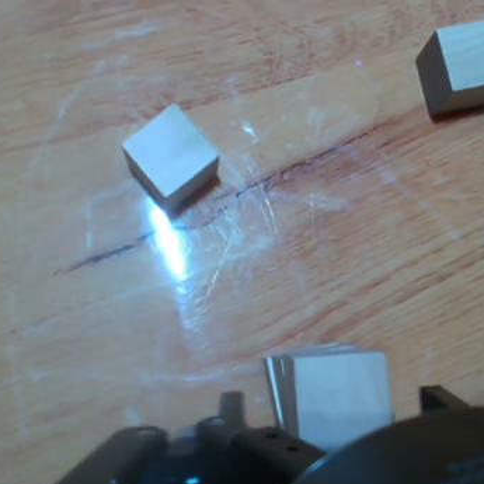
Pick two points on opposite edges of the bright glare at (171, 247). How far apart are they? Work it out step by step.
Real size ~ 3.7 cm
Edges: (150, 205), (186, 276)
Apparent size = sqrt((186 - 150)**2 + (276 - 205)**2) = 80 px
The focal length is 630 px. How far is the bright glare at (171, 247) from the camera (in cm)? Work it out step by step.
Distance = focal length * real size / apparent size = 630 * 3.7 / 80 = 29.1 cm
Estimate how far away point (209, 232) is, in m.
0.293
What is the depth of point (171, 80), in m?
0.301
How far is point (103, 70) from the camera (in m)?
0.300
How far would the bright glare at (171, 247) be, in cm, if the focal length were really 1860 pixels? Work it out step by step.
Distance = focal length * real size / apparent size = 1860 * 3.7 / 80 = 86.0 cm
